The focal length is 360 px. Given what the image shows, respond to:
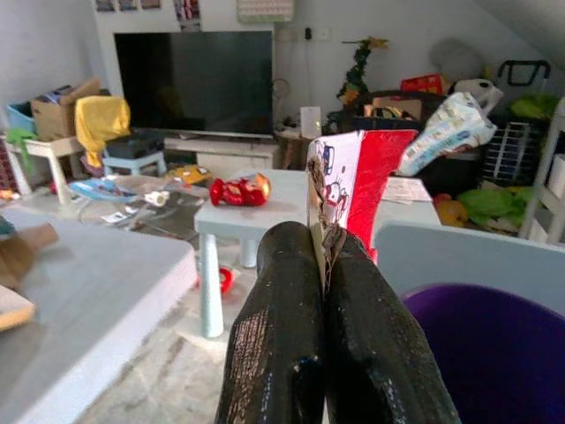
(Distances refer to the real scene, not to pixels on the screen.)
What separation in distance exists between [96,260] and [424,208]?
3.333 feet

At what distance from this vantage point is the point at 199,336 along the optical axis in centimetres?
126.6

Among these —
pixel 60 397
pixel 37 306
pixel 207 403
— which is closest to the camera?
pixel 60 397

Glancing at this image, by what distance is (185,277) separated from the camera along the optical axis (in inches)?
16.43

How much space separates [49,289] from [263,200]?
801 mm

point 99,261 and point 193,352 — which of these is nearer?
point 99,261

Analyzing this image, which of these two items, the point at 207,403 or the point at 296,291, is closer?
the point at 296,291

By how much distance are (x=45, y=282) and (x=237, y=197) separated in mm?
771

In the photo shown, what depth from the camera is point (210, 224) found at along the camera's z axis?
3.498ft

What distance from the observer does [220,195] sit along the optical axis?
1126 millimetres

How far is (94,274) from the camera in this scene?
378mm

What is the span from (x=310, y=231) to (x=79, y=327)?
30.6 centimetres

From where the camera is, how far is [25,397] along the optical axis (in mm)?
250

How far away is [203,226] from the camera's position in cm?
107.5

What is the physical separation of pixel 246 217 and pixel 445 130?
3.256ft

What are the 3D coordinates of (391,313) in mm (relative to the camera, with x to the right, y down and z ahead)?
(18, 17, 62)

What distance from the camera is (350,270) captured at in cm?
6.9

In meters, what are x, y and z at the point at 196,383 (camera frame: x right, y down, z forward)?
(-0.272, 0.528, 1.099)

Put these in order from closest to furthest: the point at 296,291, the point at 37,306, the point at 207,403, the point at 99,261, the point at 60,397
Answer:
1. the point at 296,291
2. the point at 60,397
3. the point at 37,306
4. the point at 99,261
5. the point at 207,403

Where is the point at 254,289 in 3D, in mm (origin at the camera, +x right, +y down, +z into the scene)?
(-6, 15, 69)

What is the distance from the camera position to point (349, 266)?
0.07 metres

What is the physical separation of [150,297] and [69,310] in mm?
71

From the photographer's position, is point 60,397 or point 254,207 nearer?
point 60,397
